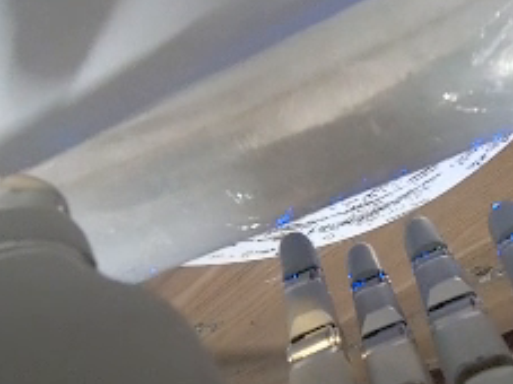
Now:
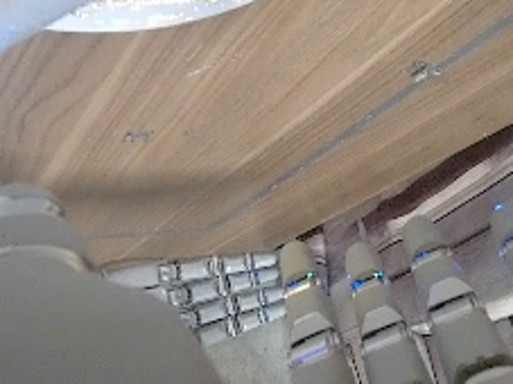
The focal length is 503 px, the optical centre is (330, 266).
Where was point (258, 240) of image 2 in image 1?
out of view
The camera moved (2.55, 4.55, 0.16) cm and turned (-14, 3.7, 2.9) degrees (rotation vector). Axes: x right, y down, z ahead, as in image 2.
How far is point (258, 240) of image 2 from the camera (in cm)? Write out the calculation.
In image 1: out of view, so can't triangulate
Depth by eye ≈ 91.9 cm
